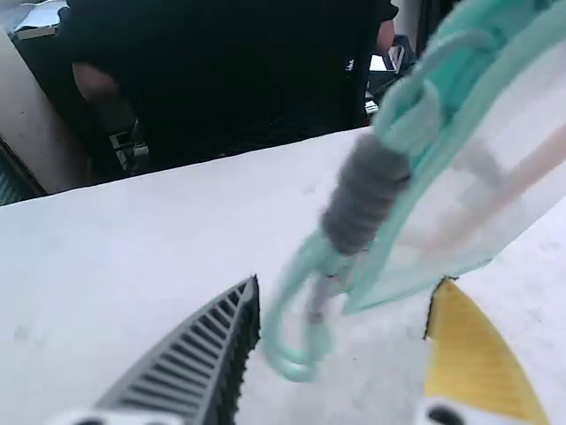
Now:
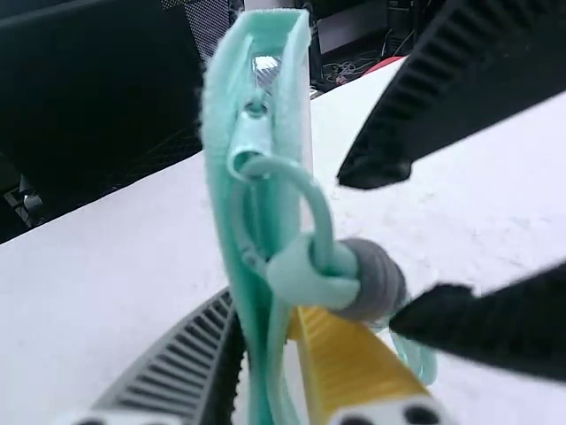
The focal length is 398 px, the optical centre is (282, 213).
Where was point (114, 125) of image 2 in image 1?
[228, 95]
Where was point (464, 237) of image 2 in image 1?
out of view
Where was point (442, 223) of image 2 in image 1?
[562, 280]
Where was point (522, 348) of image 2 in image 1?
on the gripper
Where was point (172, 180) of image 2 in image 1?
[274, 160]
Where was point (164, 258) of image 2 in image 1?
[255, 235]
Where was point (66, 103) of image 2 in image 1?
[193, 65]
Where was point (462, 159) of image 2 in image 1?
out of view
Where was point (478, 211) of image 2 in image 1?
out of view
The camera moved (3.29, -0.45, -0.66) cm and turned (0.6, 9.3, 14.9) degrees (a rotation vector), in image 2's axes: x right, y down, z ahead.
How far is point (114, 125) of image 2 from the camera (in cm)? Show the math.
Same point in image 1: (228, 95)
Lens distortion: small
With the camera's turn undone = (228, 95) rotated by (-0.6, -9.3, -14.9) degrees = (131, 122)
Disparity in x = 131 - 114 = 17 px
Pixels from centre = 131 - 282 = -151 px
Depth = (focal length · move right - pixels from centre · move ahead) / disparity = (398 · 3.29 - (-151) · (-0.66)) / 17 = (1309.42 - 99.66) / 17 = 1209.76 / 17 = 71.2 cm
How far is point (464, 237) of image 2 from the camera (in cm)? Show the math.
Same point in image 1: out of view, so can't triangulate
Depth by eye ≈ 33.6 cm
